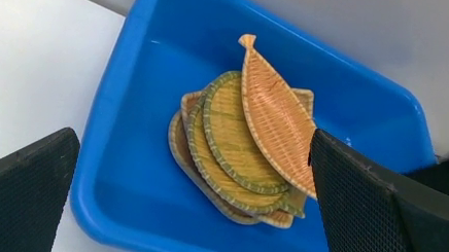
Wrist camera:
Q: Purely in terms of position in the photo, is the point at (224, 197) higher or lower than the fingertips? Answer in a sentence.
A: The point at (224, 197) is lower in the photo.
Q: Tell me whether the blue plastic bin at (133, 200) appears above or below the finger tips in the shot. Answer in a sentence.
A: The blue plastic bin at (133, 200) appears below the finger tips in the shot.
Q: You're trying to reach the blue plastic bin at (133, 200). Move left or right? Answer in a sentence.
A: The blue plastic bin at (133, 200) lies to the gripper's left.
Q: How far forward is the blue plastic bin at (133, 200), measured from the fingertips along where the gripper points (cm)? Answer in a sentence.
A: The along-axis distance from the fingertips to the blue plastic bin at (133, 200) works out to 13.7 centimeters.
